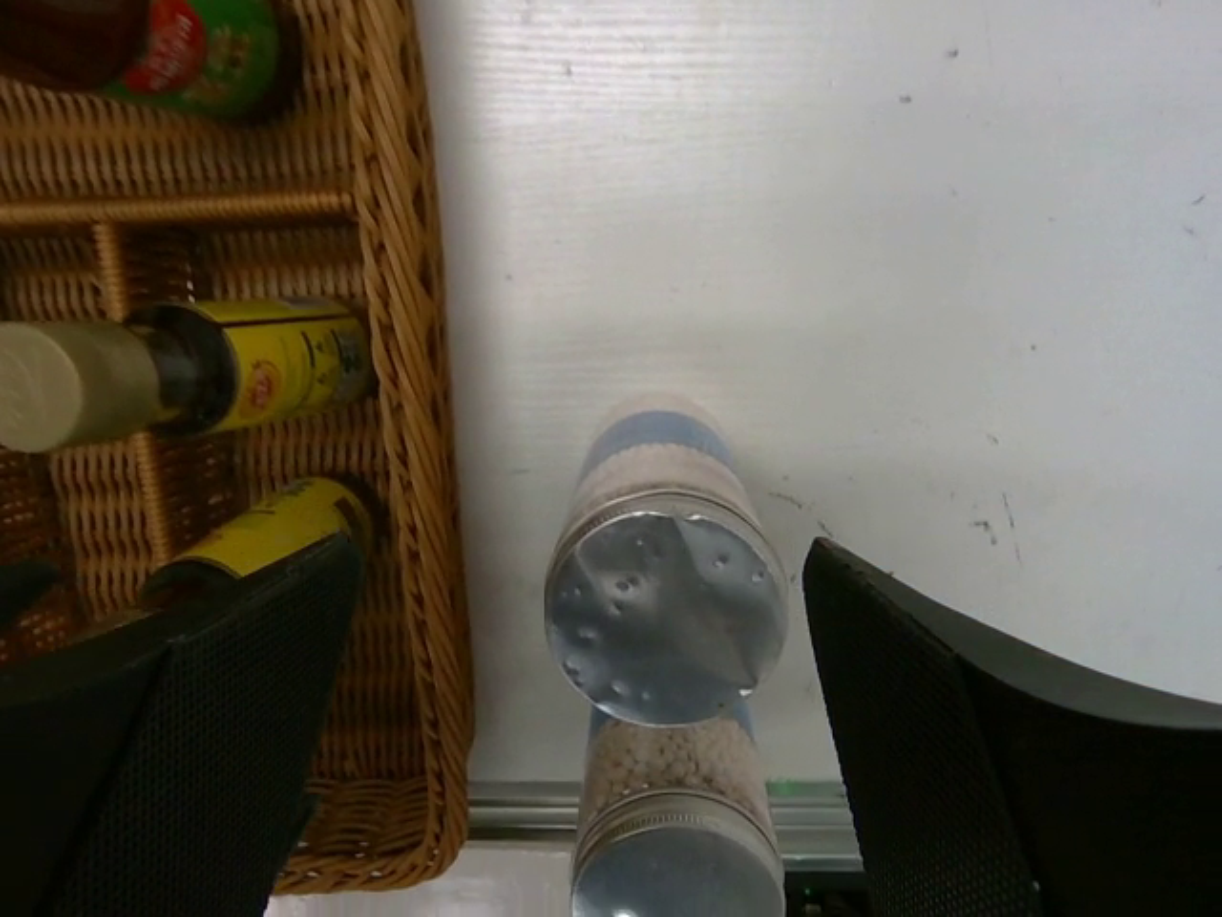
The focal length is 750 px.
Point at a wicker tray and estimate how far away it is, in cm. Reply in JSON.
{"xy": [128, 205], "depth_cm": 24.1}
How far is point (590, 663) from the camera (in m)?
0.178
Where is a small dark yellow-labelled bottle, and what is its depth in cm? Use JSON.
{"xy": [184, 367], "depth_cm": 18.7}
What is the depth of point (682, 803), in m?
0.198
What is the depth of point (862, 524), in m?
0.323
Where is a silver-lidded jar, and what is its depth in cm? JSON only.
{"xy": [669, 621], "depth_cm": 17.3}
